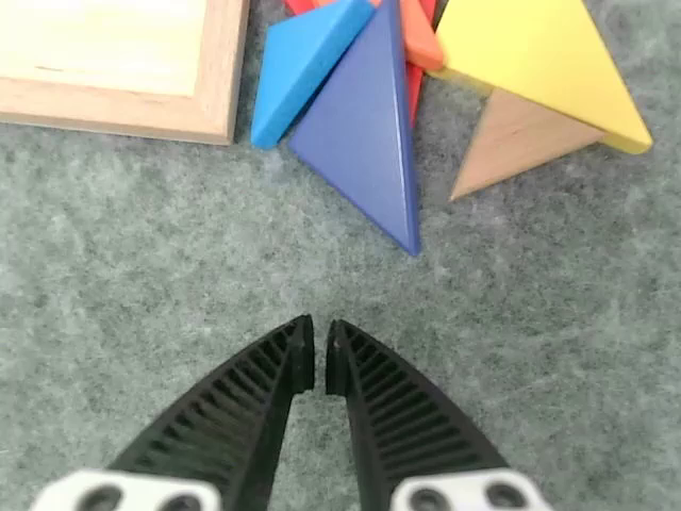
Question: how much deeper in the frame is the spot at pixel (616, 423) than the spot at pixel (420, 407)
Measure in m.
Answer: 0.042

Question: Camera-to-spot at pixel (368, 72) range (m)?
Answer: 0.125

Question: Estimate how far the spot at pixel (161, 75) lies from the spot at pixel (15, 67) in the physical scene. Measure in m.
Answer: 0.040

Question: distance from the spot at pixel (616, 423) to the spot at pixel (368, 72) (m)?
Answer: 0.120

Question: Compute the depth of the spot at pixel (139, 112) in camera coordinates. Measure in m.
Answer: 0.132

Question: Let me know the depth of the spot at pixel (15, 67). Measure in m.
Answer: 0.135

